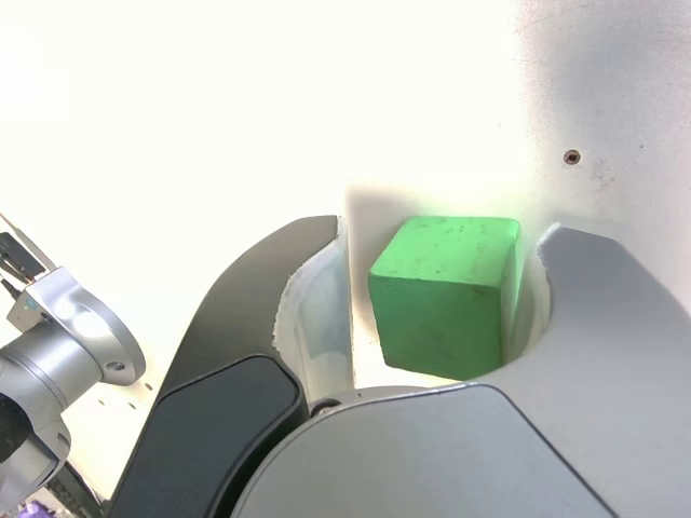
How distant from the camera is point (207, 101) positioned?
0.574 ft

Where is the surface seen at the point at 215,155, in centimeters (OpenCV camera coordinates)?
(-5.7, -4.7, 19.0)

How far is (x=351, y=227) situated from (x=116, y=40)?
0.425 ft

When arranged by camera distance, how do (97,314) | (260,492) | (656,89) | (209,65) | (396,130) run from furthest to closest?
(97,314) → (209,65) → (396,130) → (656,89) → (260,492)

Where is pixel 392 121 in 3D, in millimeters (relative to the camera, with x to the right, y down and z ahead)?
(17, -47, 144)

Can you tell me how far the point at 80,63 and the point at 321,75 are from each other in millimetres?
129

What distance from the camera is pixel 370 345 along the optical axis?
209 mm

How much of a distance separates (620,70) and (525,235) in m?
0.055

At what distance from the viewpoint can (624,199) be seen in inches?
4.93

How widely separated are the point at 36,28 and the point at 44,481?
11.89 inches

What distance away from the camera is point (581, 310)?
0.072 meters

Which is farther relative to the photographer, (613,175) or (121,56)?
(121,56)

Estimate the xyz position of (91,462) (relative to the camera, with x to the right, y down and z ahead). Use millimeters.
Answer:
(-390, 315, 648)

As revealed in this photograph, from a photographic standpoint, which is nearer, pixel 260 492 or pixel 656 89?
pixel 260 492

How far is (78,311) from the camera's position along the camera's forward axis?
31.1 centimetres

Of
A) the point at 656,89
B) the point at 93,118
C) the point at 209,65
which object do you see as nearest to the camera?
the point at 656,89

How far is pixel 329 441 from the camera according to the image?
56 mm

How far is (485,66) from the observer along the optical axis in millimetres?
123

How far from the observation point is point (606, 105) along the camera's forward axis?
0.377ft

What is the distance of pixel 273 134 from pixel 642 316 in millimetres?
140

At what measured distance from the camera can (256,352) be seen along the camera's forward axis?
0.074 meters

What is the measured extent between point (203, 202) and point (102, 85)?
0.071 meters

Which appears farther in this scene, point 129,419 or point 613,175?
point 129,419
